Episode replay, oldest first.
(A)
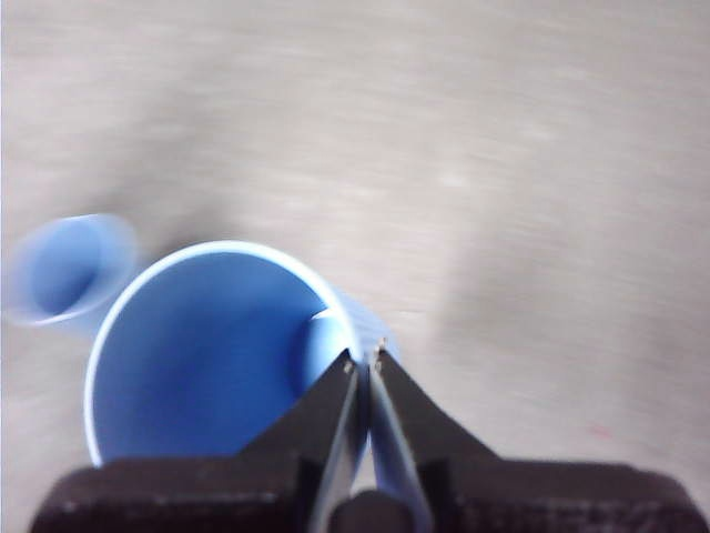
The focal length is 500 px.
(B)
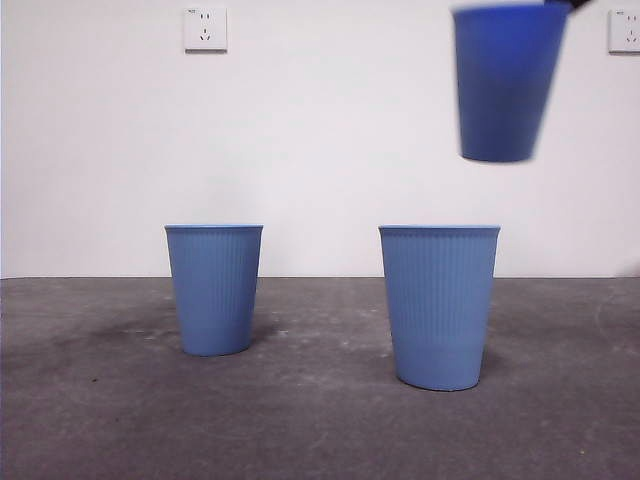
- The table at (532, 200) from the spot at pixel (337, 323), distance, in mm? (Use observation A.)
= 264
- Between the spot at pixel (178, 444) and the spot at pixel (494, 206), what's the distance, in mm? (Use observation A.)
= 349
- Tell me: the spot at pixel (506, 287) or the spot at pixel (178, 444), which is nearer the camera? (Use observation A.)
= spot at pixel (178, 444)
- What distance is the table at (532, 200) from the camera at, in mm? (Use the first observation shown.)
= 438
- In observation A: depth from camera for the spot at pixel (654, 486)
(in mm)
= 56
